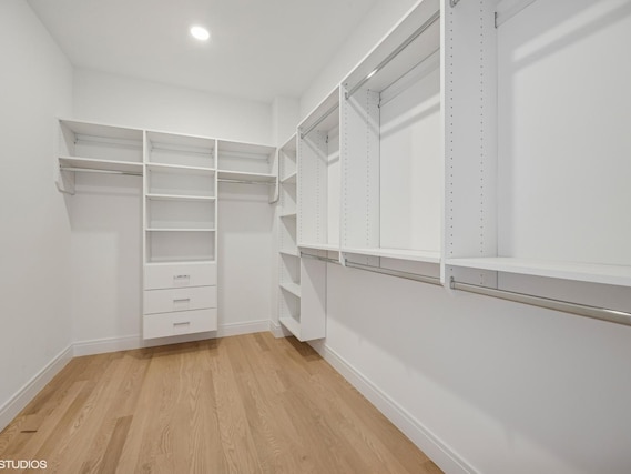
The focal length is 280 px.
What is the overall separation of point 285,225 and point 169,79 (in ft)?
6.27

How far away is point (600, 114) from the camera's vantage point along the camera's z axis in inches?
33.7

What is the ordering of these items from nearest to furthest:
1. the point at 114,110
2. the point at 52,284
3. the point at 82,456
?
the point at 82,456, the point at 52,284, the point at 114,110

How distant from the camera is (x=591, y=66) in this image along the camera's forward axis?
0.88 metres

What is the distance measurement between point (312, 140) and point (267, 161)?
996 mm

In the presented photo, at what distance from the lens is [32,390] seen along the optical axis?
1.93 meters

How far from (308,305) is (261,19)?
7.53 feet

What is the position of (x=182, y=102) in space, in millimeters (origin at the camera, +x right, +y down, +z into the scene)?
(-1438, -1448, 2959)

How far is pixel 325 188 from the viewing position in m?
2.53

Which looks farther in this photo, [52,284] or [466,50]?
[52,284]

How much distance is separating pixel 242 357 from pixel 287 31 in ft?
9.24

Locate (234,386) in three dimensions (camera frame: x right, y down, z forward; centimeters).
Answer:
(-62, 114, 211)

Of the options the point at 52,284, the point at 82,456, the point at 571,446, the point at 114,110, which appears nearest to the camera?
the point at 571,446

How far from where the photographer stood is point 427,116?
4.85 ft

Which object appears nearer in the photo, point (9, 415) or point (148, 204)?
point (9, 415)

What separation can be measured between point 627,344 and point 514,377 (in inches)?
14.7

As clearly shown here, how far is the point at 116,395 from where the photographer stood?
6.49ft

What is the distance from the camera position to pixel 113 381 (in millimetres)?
2173

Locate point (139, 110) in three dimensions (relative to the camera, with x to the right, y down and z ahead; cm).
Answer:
(-181, -129, 280)

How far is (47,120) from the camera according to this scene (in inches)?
84.8

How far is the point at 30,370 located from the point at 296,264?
224 centimetres

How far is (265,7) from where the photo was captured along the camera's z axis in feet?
6.30

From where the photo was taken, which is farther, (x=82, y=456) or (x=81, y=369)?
(x=81, y=369)
